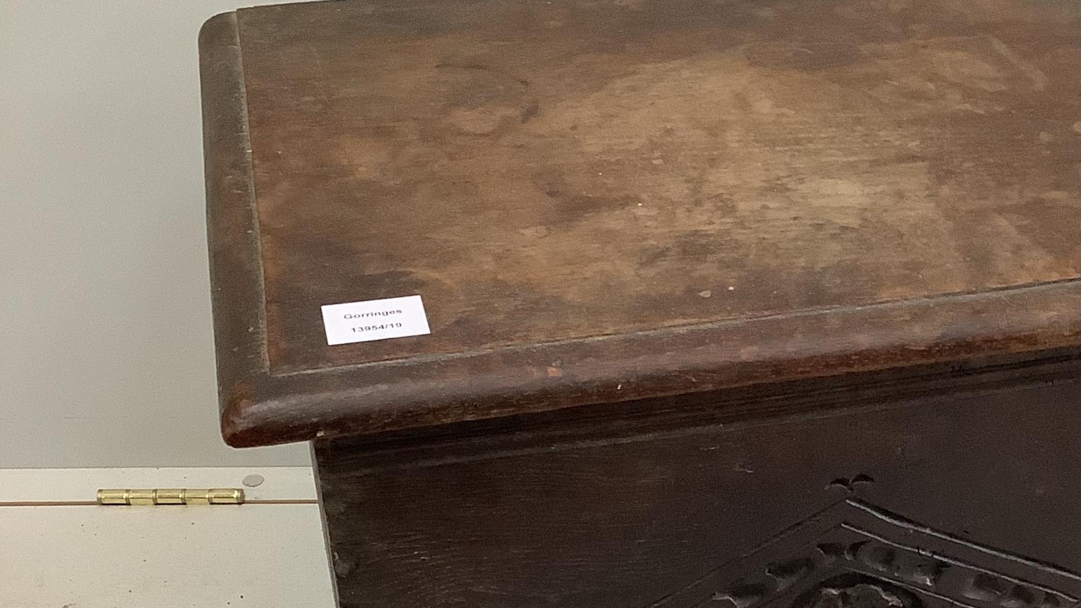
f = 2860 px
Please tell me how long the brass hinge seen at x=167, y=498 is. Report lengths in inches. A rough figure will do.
3 inches

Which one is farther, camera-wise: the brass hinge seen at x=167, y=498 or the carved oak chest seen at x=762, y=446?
the brass hinge

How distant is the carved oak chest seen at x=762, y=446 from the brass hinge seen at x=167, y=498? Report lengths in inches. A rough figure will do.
24 inches

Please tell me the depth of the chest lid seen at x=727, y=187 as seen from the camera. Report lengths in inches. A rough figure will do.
45 inches

